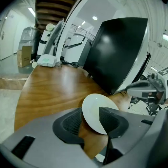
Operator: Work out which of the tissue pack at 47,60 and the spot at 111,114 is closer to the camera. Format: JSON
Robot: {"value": "spot at 111,114"}
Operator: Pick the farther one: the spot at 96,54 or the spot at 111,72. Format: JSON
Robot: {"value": "spot at 96,54"}
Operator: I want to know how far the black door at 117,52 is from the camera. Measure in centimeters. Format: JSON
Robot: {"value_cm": 18.2}
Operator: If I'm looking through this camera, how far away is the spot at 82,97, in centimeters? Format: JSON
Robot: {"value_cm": 18.1}
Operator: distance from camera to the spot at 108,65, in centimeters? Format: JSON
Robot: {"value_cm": 23.0}
